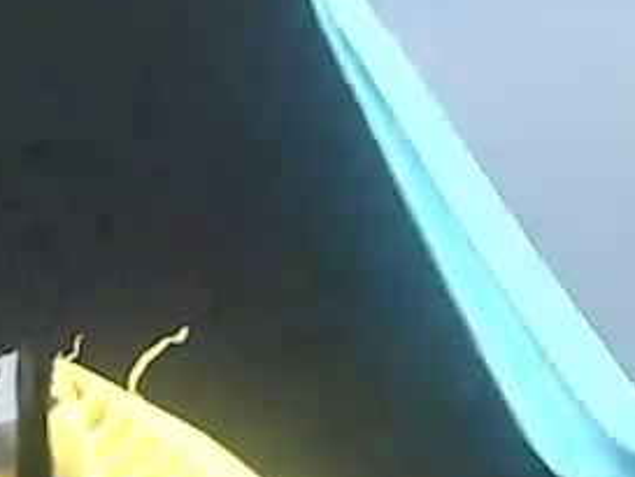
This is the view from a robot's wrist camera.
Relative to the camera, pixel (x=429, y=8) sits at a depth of 0.350 metres.
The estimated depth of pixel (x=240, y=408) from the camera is 0.249 metres.
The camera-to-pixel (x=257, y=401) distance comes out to 0.251 metres.
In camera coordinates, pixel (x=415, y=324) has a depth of 0.272 metres.
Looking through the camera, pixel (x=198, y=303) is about 0.271 metres away.
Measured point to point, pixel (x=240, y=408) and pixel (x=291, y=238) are 0.058 metres apart.
